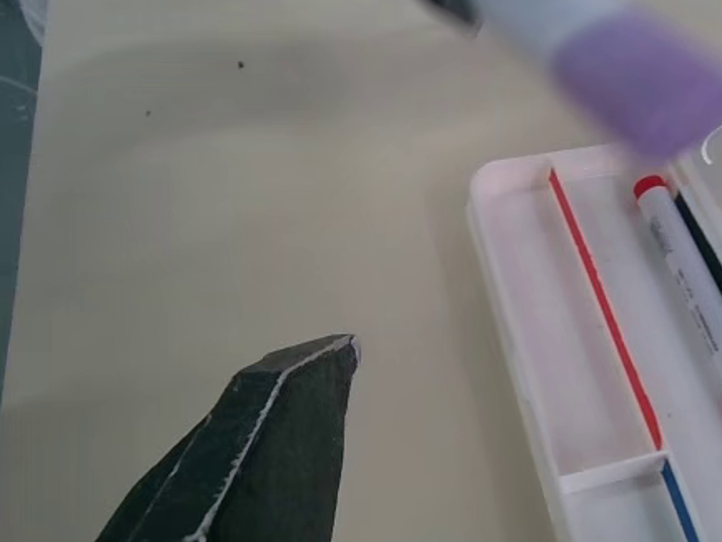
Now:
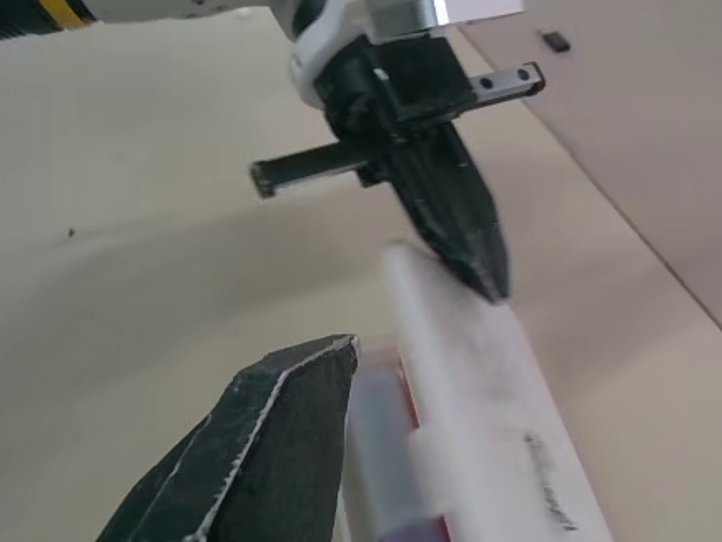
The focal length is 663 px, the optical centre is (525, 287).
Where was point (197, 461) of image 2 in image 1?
on the gripper
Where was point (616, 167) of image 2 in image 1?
out of view
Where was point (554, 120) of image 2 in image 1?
out of view
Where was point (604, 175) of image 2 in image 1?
out of view
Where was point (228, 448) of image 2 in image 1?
on the gripper
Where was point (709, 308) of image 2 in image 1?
out of view
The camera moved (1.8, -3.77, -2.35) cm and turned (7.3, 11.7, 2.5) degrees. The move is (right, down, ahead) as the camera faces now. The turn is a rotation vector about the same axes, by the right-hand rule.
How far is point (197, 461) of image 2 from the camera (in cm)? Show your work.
In image 1: it moves with the camera, so can't triangulate
Depth ≈ 6.4 cm
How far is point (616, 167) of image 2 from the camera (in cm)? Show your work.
In image 1: out of view, so can't triangulate
Depth ≈ 42.2 cm
